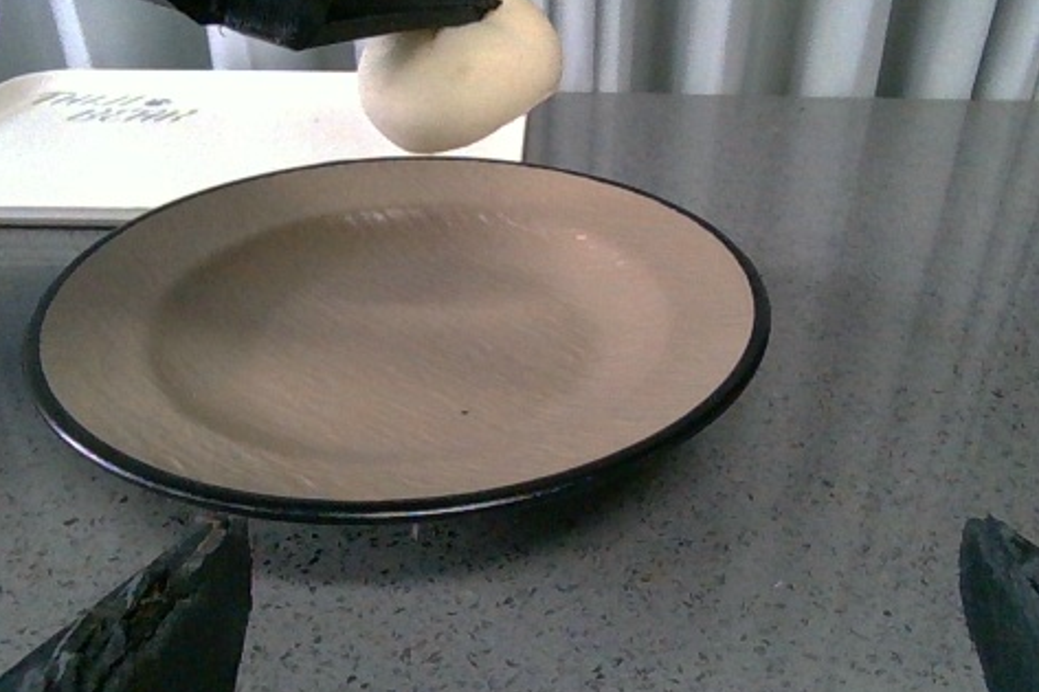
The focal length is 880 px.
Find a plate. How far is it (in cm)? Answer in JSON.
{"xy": [409, 337], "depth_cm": 31.5}
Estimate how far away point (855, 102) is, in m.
0.67
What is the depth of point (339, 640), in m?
0.22
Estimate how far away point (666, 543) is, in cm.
24.6
